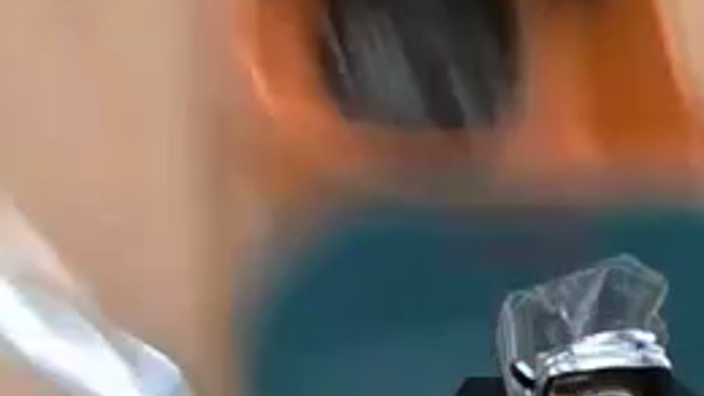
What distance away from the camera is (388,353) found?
25.7 centimetres

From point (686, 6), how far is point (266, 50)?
0.175 m

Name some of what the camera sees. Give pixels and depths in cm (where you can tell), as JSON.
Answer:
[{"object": "teal tray", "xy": [437, 332], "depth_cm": 25.7}, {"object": "slim silver tube", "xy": [583, 332]}]

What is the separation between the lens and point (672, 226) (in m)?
0.222

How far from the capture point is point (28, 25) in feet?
0.958

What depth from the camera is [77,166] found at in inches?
10.77

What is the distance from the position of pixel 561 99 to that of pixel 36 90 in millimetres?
172

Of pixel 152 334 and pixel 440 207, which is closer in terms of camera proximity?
pixel 440 207

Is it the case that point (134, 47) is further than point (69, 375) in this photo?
Yes

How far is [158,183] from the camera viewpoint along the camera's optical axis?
276 millimetres

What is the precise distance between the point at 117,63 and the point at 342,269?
12.7 cm

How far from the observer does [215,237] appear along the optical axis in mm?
271

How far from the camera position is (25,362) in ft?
0.800

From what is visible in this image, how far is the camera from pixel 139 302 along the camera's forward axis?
10.16 inches

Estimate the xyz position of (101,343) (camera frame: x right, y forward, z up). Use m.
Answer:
(-0.067, 0.250, -0.040)

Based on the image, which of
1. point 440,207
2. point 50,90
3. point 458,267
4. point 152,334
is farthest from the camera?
point 50,90

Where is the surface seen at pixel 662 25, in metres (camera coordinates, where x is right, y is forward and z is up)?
(0.106, 0.291, 0.059)

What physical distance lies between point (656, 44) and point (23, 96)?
20.2cm
